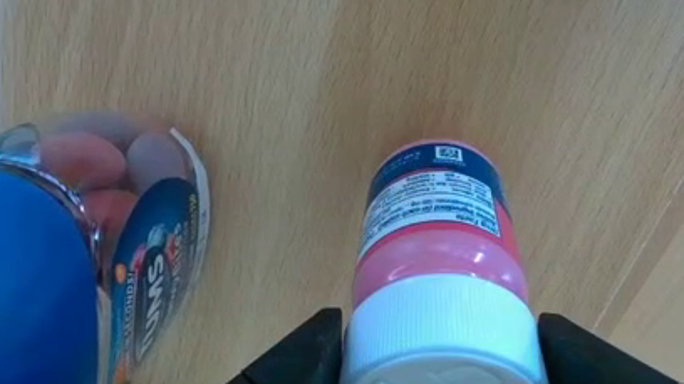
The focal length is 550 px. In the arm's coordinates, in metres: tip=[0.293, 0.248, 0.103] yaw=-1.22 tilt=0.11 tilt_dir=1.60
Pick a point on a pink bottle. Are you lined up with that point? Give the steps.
Pink bottle: pixel (440, 341)
Going straight down, the gripper lands at: (448, 337)
Error right in the picture ≈ -0.001 m
Error up in the picture ≈ 0.011 m
Picture right, in the arm's axes = (cos(yaw), sin(yaw)) = (cos(-1.22), sin(-1.22)) = (0.344, -0.939)
Picture up, in the arm's axes = (-sin(yaw), cos(yaw)) = (0.939, 0.344)
Move = error right * picture right + error up * picture up = -0.001 * (0.344, -0.939) + 0.011 * (0.939, 0.344) = (0.010, 0.005) m
Target = tip + move = (0.293, 0.248) + (0.010, 0.005) = (0.303, 0.253) m
Length of the move = sqrt(0.010^2 + 0.005^2) = 0.011 m
Lined up (within 0.02 m)? 0.011 < 0.02, so yes
